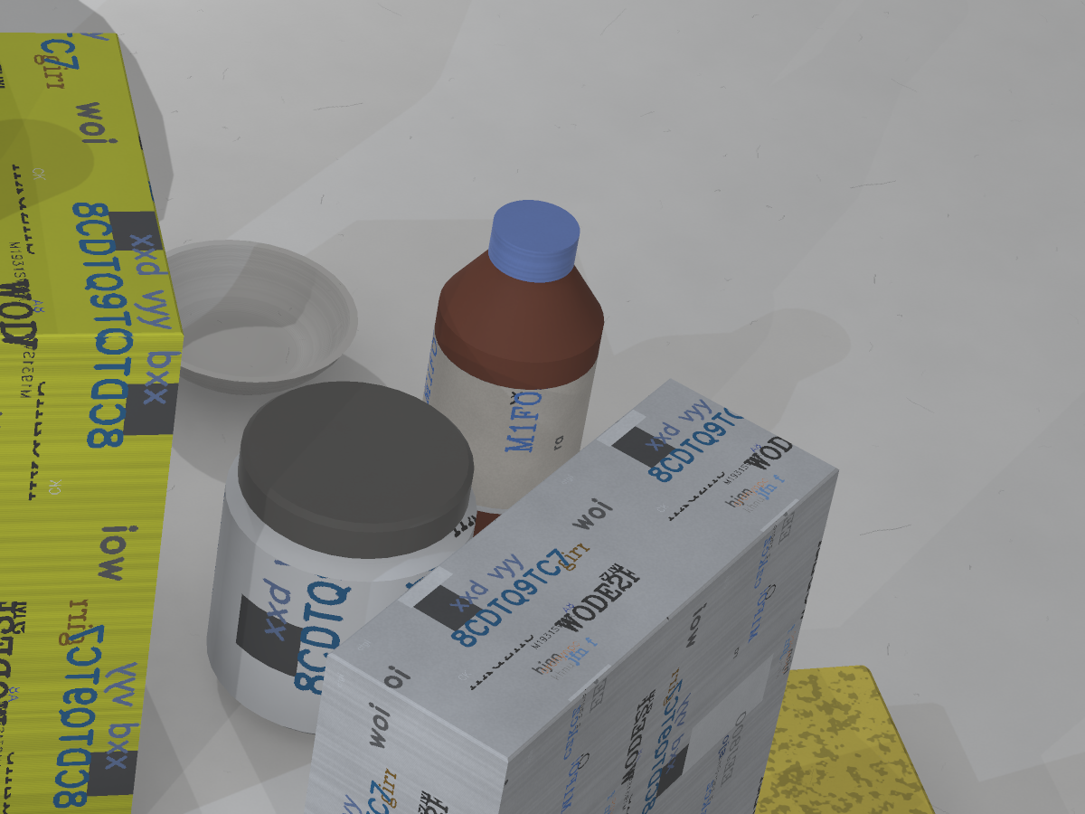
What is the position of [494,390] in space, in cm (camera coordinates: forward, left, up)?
(135.8, 1.7, 0.6)

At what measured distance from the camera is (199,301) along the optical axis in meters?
1.476

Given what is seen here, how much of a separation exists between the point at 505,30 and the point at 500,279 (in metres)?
0.334

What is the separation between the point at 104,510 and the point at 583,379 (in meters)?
0.246

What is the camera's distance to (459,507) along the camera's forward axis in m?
1.274

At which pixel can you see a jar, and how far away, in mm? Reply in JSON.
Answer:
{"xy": [328, 534], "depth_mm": 1255}

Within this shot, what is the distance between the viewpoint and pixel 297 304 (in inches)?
58.18

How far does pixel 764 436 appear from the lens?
111.9 centimetres

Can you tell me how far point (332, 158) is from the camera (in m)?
1.572

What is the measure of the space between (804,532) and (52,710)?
10.10 inches

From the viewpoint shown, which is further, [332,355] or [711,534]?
[332,355]

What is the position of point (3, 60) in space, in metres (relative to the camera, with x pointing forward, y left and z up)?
(1.232, 0.168, 0.108)

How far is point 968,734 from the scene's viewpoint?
1.358 meters

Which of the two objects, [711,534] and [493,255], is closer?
[711,534]

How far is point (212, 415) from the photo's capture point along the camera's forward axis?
1.435m

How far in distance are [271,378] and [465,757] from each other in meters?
0.430

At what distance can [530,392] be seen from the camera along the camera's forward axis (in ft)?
4.454

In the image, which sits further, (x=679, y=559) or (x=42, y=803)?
(x=42, y=803)
